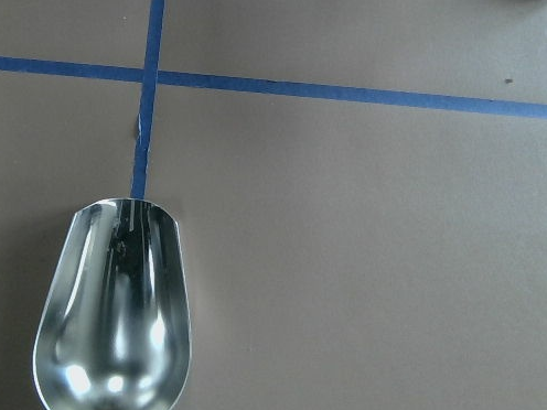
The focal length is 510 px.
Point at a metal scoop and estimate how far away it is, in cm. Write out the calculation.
Pixel: (113, 340)
Edges: (44, 310), (188, 310)
Apparent size = 188 - 44 = 144 px
Actual size ≈ 9.2 cm
Distance = focal length × actual size / apparent size = 510 × 9.2 / 144 = 32.6 cm
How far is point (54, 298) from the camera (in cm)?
33.5
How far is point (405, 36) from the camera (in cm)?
37.3
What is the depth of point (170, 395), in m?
0.32
